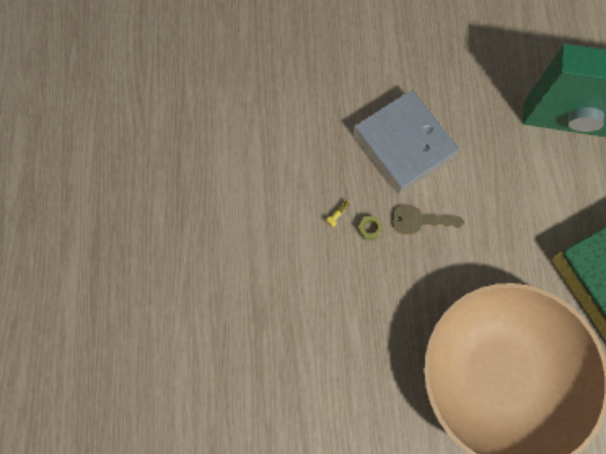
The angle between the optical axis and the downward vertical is 15°.
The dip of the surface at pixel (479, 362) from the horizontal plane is 0°.
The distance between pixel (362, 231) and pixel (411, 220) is 3.9 cm.
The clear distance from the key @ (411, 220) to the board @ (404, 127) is 1.0 cm.
